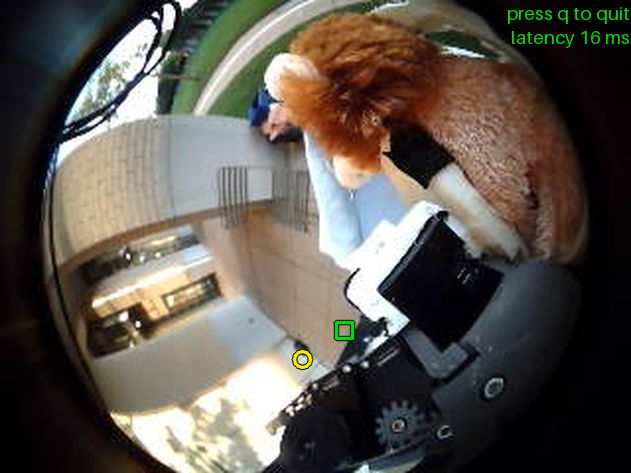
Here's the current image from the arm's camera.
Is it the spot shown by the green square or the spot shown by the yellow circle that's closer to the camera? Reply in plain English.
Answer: It looks like the spot shown by the green square is nearer.
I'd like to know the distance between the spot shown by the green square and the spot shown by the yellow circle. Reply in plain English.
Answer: Close to 152 cm.
